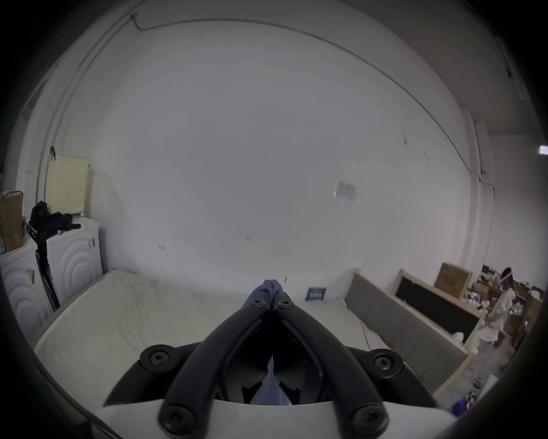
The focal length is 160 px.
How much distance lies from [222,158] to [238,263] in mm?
748

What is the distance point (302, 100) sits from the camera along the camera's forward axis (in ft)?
3.366

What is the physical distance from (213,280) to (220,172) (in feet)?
2.566

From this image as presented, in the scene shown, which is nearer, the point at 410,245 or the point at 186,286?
the point at 186,286

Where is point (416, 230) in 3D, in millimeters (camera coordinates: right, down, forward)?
(1732, 119, 1476)

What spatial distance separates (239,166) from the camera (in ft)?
3.392

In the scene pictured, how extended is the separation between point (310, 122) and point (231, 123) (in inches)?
22.77

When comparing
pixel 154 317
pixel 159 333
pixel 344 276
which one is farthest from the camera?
pixel 344 276

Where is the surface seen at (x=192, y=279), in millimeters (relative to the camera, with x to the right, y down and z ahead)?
(-617, 443, 1074)

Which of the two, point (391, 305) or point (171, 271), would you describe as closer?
point (391, 305)

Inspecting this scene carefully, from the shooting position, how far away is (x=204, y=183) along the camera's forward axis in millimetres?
1007

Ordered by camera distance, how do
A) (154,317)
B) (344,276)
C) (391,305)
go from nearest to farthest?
1. (154,317)
2. (391,305)
3. (344,276)

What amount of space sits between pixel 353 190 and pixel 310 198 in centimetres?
40.0

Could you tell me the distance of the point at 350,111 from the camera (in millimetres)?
1109

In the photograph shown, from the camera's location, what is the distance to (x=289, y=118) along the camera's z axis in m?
1.037

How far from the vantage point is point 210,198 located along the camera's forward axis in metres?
1.031

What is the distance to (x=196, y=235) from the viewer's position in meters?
1.047

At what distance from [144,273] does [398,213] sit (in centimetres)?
240.4

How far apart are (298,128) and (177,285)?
148.7 cm

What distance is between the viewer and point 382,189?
1.283 metres

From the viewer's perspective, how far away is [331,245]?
4.126 feet

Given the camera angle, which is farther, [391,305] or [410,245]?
[410,245]

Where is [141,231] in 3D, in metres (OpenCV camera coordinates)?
(-1.002, 0.082, 0.957)
